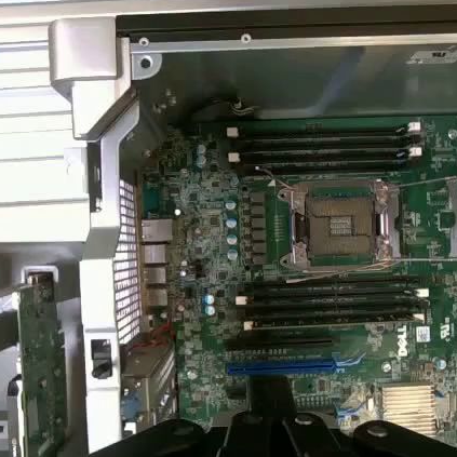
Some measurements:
Prompt: If this picture were projected onto a screen, which side would the CPU socket near x=340, y=220 be on for the audience in front: left or right?
Response: right

Prompt: If the image were rotated by four quarter turns, would the motherboard near x=326, y=253 sit on the left or right?
Response: right

